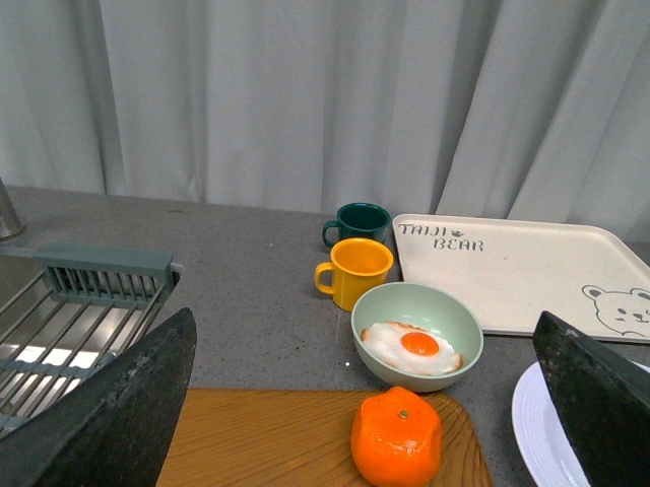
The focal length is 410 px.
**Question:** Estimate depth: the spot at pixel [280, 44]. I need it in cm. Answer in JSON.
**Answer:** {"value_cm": 55.8}

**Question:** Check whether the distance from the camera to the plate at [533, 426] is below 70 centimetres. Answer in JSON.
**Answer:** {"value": true}

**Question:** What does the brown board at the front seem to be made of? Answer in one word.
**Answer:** Wood

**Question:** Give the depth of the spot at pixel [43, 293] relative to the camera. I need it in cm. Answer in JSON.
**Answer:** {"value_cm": 59.0}

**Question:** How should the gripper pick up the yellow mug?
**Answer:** Grip it gently by the handle or rim and keep it upright.

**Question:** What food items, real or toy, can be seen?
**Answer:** A fried egg and an orange fruit

